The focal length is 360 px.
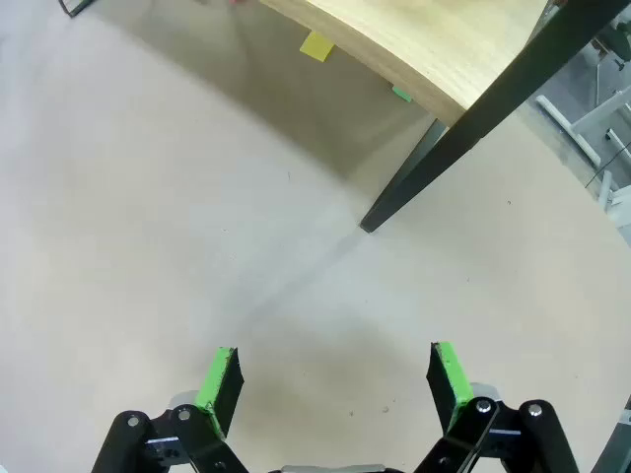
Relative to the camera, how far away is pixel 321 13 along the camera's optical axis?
0.11m

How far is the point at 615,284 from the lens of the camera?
296mm

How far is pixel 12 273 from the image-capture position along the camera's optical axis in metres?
0.23

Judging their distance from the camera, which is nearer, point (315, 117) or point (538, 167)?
point (315, 117)

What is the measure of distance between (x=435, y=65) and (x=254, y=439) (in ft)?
0.84

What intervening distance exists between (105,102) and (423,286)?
0.32 m

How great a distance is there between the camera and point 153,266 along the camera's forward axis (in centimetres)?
24.6

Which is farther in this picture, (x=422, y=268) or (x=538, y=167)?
(x=538, y=167)

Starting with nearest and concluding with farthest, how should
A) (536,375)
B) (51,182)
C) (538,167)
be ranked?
(51,182) < (536,375) < (538,167)

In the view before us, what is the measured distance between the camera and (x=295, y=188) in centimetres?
26.9

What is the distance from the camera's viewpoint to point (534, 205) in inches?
11.61

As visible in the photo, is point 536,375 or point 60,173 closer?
point 60,173

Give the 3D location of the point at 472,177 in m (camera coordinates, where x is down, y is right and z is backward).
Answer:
(-0.061, 0.138, -0.290)

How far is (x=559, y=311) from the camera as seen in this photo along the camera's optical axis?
281 mm

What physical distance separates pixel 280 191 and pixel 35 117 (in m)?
0.26

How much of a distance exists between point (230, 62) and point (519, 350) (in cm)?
36.2

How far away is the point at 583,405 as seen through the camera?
0.27m

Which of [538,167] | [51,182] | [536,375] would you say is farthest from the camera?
[538,167]

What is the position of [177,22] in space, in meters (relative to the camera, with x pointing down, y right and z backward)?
(-0.224, -0.138, -0.284)

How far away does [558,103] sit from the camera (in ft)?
4.24

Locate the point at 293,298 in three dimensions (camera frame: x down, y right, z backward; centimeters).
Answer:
(3.7, -1.7, -25.5)

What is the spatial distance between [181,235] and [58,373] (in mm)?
159

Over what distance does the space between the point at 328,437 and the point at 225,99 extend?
11.15 inches
